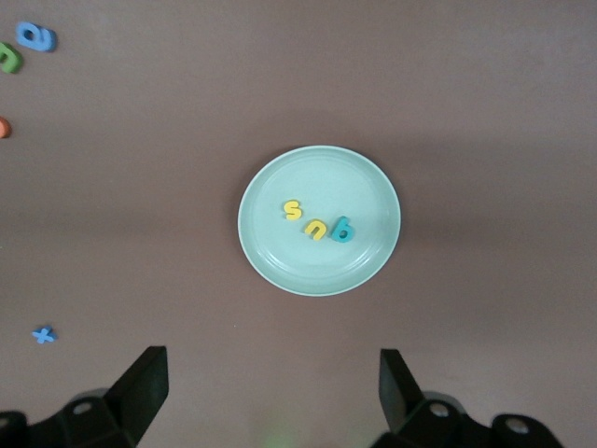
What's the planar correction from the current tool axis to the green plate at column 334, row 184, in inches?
Right 2 inches / up 3 inches

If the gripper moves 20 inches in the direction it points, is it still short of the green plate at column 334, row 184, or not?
No

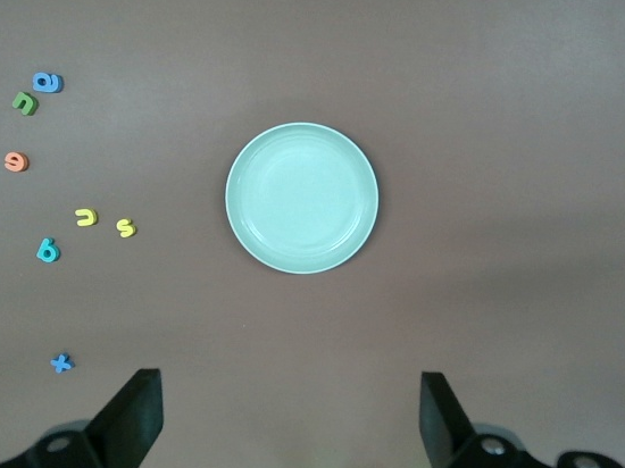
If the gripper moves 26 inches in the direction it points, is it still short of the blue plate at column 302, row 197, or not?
No

